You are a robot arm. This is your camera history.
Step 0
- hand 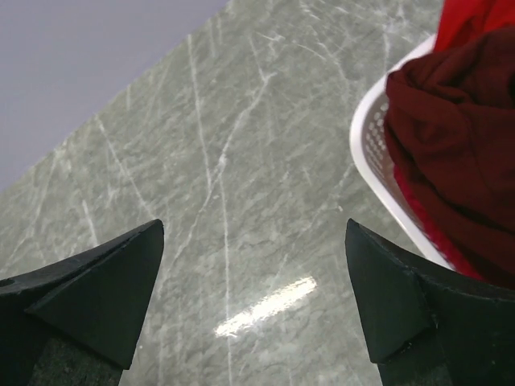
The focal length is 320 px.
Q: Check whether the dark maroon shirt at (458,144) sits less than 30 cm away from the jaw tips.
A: Yes
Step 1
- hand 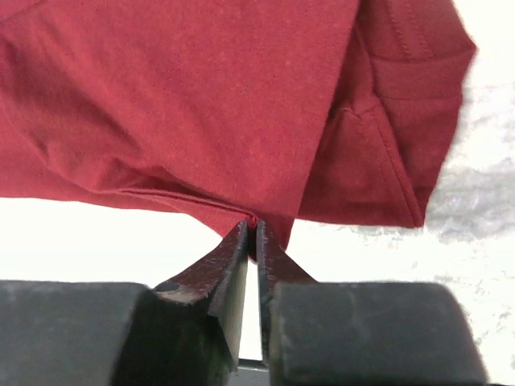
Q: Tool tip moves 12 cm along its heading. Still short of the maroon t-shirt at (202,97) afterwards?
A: No
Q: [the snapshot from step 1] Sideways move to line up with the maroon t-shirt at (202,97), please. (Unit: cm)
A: Left by 2.9 cm
